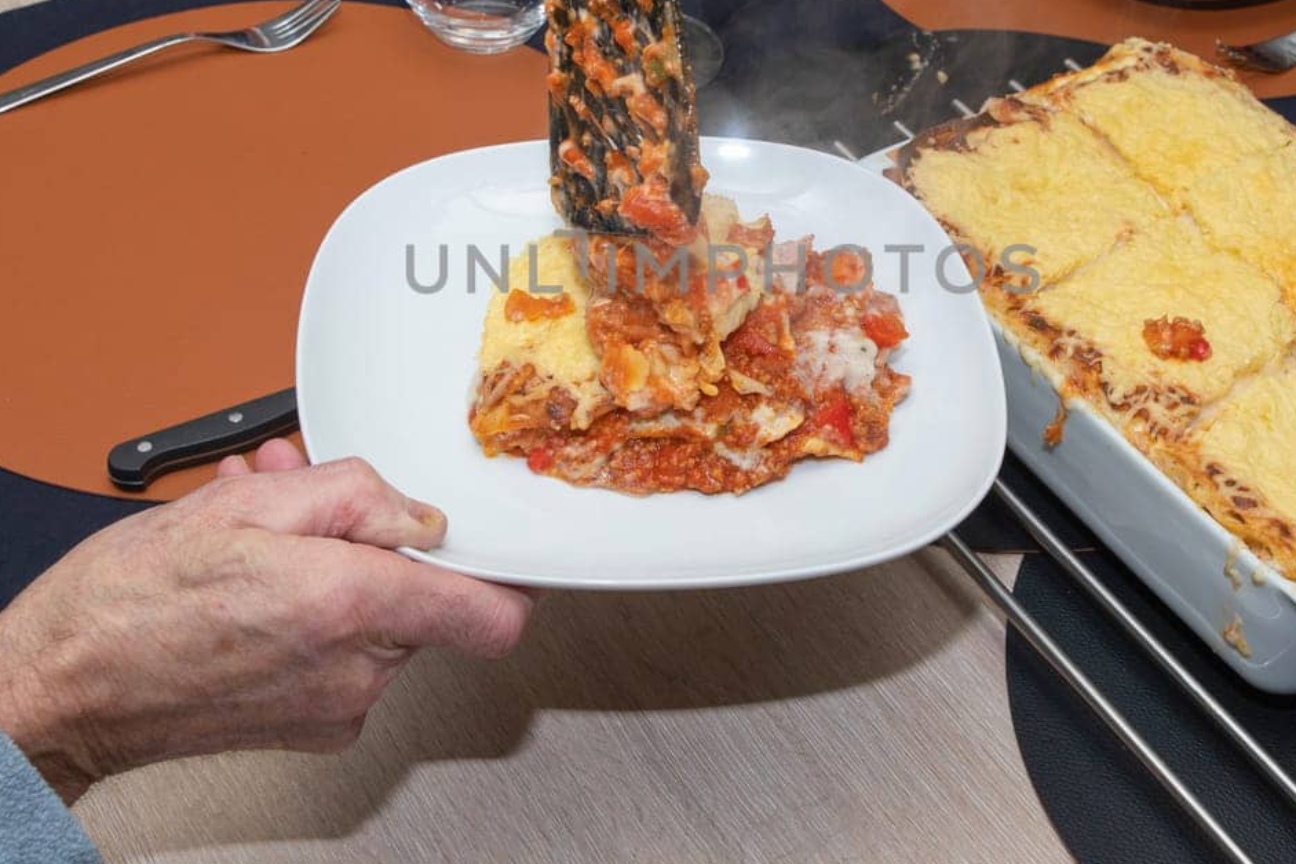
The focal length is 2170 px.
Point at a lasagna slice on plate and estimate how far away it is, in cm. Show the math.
Pixel: (687, 358)
Endpoints: (475, 376), (904, 336)
Apparent size = √((904 − 475)² + (376 − 336)²) = 431 px
Actual size ≈ 16.6 cm
Depth = focal length × actual size / apparent size = 2170 × 16.6 / 431 = 83.6 cm
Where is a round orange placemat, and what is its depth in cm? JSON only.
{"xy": [143, 226], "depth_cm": 98.9}
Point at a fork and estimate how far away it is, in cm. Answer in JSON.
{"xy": [244, 42], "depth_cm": 109.6}
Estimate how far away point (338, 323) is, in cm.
85.8
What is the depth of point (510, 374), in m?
0.840
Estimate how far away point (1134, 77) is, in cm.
98.2
